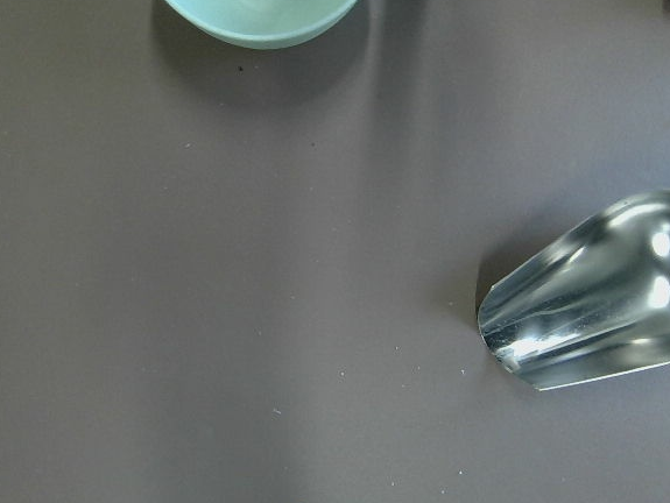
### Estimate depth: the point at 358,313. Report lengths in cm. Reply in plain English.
The point at 358,313 sits 33.7 centimetres from the camera.

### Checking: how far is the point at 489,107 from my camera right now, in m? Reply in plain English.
The point at 489,107 sits 0.339 metres from the camera.

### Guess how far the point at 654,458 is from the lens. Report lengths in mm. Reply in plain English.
The point at 654,458 has a depth from the camera of 340 millimetres.

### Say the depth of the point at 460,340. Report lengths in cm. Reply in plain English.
The point at 460,340 sits 33.8 centimetres from the camera.

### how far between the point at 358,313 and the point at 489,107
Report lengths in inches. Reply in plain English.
A straight line from the point at 358,313 to the point at 489,107 would be 6.0 inches long.

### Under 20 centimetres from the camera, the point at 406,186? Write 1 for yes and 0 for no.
0

